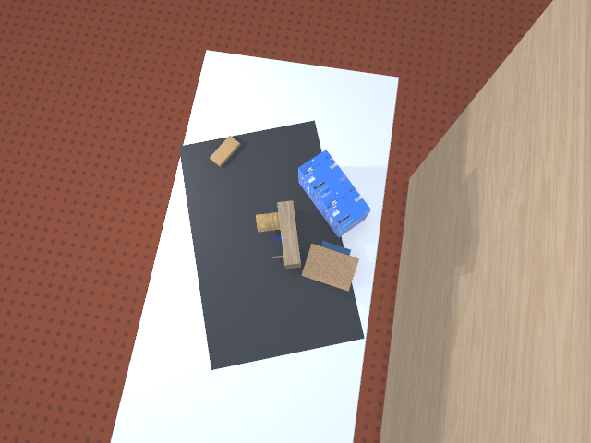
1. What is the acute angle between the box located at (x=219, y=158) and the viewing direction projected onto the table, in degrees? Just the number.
43
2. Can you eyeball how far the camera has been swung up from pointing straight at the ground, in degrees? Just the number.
13
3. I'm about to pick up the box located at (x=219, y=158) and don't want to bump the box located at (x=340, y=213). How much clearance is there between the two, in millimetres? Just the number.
198
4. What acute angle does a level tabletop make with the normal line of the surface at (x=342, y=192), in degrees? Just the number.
90
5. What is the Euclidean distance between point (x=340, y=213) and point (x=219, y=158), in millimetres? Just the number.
386
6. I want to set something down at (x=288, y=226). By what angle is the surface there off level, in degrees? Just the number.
0
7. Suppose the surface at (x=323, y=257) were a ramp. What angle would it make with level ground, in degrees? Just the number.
15
